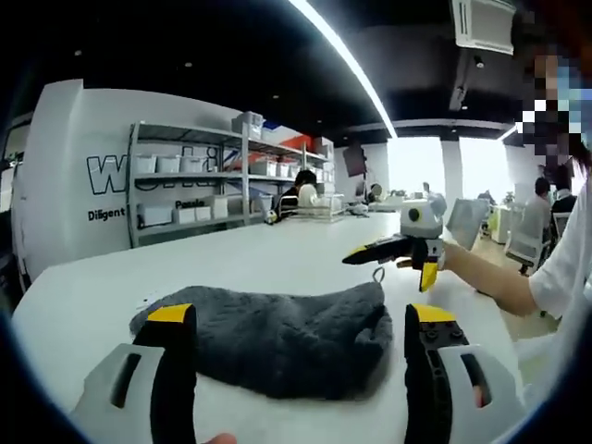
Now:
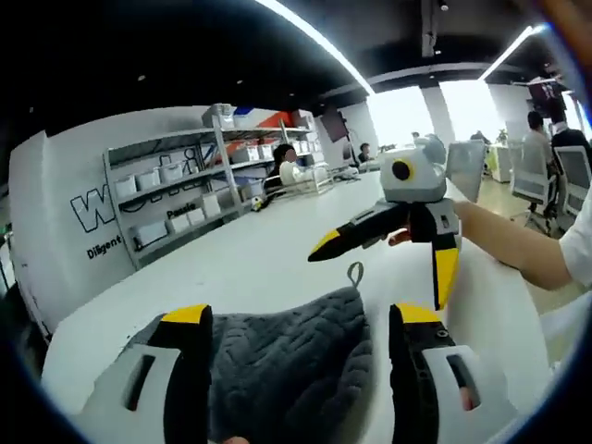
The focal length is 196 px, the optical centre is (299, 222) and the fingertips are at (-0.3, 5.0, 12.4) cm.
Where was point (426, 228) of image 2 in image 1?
[422, 257]
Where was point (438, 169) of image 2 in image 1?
[438, 218]
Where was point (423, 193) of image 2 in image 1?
[425, 232]
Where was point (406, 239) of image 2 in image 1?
[409, 265]
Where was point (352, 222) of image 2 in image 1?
[375, 243]
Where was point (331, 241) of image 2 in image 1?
[359, 253]
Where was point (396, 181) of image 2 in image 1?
[409, 221]
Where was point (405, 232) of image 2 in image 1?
[409, 260]
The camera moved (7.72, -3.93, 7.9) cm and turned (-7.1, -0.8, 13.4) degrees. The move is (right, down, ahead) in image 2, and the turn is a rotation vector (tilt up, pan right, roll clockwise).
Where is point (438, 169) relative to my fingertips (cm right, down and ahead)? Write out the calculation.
Same point in image 1: (438, 218)
Lens distortion: too large to triangulate
Depth ≈ 16.8 cm
Right of the camera ≈ 15.2 cm
Down from the camera ≈ -5.7 cm
From the fingertips = (right, down, depth) - fingertips = (15.2, -5.7, 16.8) - (-0.3, 5.0, 12.4) = (15.5, -10.7, 4.4) cm
If I closed now, would that point be between the fingertips? no
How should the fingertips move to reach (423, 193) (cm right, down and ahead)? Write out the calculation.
Same point in image 1: (425, 232)
Lens distortion: too large to triangulate
Depth ≈ 18.3 cm
Right of the camera ≈ 13.6 cm
Down from the camera ≈ -3.1 cm
From the fingertips = (right, down, depth) - fingertips = (13.6, -3.1, 18.3) - (-0.3, 5.0, 12.4) = (13.9, -8.1, 5.9) cm
If I closed now, would that point be between the fingertips? no
